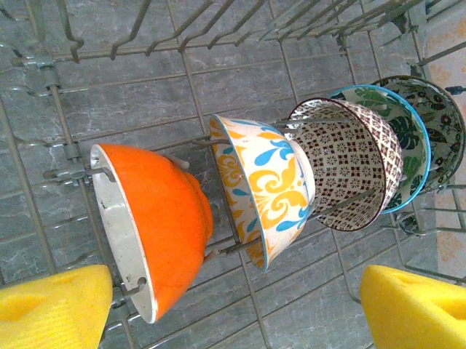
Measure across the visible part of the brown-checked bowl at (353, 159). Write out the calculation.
True size ≈ 10.1 cm
Edges: (329, 98), (369, 224)
Size in the image = sqrt((369 - 329)^2 + (224 - 98)^2) = 132 px
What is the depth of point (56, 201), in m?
0.238
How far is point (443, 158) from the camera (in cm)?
25.1
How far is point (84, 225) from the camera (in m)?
0.244
